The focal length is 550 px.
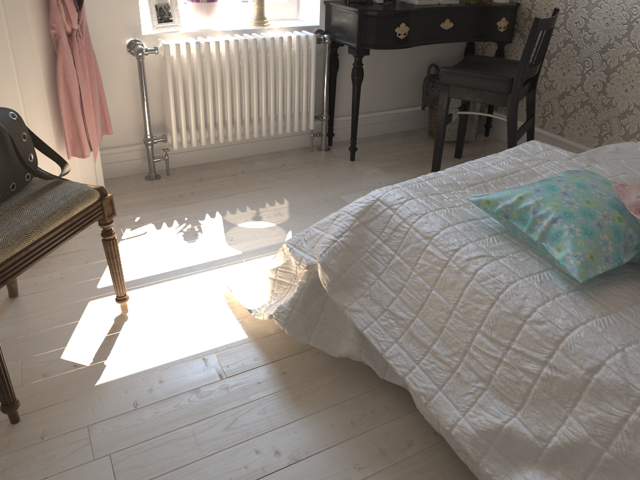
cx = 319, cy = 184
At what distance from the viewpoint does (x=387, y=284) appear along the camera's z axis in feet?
4.70

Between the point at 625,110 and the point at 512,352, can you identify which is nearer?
the point at 512,352

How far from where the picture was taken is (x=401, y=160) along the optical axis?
10.2ft

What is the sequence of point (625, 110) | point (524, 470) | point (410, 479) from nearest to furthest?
point (524, 470), point (410, 479), point (625, 110)

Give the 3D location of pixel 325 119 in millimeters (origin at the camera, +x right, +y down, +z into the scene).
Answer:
(34, -368, 3132)

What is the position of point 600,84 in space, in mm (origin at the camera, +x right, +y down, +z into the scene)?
(1441, -513, 2835)

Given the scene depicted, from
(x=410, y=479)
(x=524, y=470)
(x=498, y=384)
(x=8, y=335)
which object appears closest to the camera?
(x=524, y=470)

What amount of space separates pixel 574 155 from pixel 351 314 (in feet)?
2.88

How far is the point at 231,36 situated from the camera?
8.91 feet

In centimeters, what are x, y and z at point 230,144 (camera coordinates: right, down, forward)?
(-49, -22, 303)

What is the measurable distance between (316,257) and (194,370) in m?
0.49

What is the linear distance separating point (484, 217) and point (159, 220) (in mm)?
1486

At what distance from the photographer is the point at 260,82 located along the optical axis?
2.85 meters

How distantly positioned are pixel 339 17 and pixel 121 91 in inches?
45.7

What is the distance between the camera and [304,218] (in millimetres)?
2453

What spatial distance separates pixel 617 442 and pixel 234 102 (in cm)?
228

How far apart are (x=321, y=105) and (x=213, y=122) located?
2.39 ft

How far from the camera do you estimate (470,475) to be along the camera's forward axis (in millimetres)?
1307

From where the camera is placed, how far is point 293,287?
66.2 inches

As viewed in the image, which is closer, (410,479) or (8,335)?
(410,479)

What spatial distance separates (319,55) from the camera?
3.09m

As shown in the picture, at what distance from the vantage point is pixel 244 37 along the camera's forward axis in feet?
8.85
